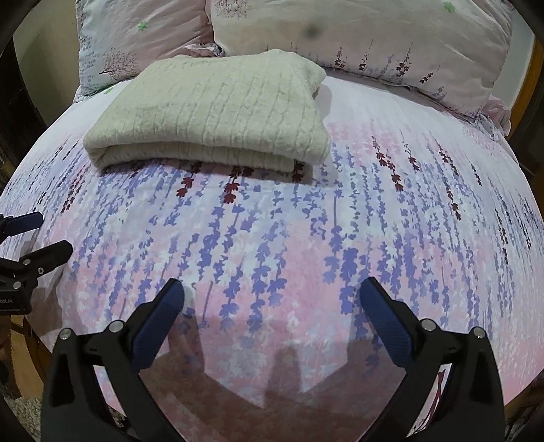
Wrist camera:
- Compare the surface at [350, 372] with the surface at [376, 241]: which one is closer to the camera?
- the surface at [350, 372]
- How far is the surface at [337, 157] from me, looking through this camera, in cm? Round it.
- 17 centimetres
- How far apart are the surface at [376, 241] and the surface at [337, 157] in real space, point to point, in cm? Round it.
- 8 centimetres
